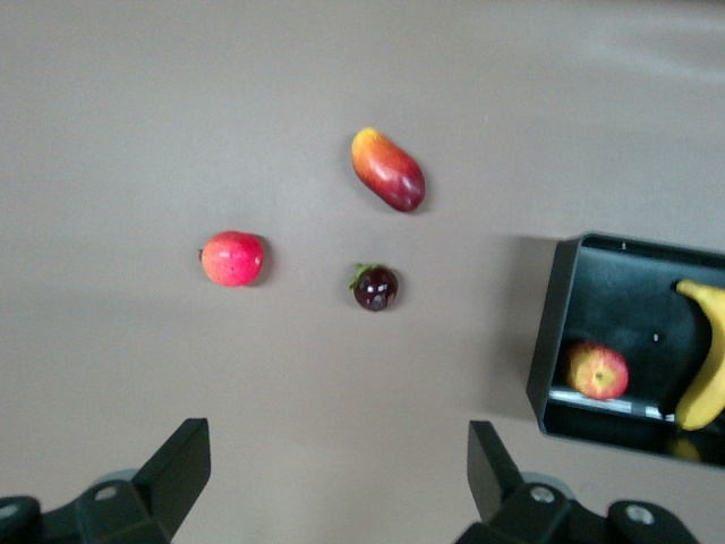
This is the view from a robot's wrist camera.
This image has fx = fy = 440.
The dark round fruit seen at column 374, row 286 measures 5.8cm across.
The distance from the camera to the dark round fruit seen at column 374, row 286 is 56.4cm.
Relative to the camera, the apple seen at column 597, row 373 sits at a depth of 53.5cm.
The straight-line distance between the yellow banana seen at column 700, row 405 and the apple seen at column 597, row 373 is 14.1cm.
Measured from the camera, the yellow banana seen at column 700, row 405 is 54.4cm away.
